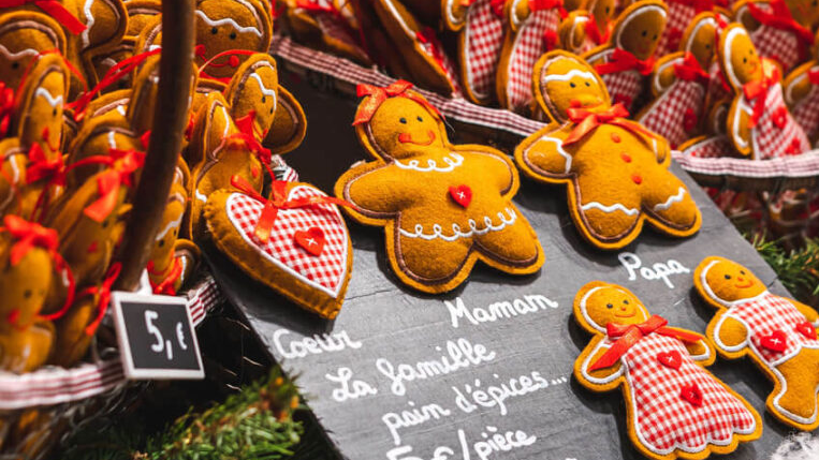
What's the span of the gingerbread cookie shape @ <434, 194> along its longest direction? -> I'd guess 113 mm.
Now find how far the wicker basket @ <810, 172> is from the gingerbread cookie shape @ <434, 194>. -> Around 233 mm.
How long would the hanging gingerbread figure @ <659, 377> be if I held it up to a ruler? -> I make the hanging gingerbread figure @ <659, 377> about 106 mm.
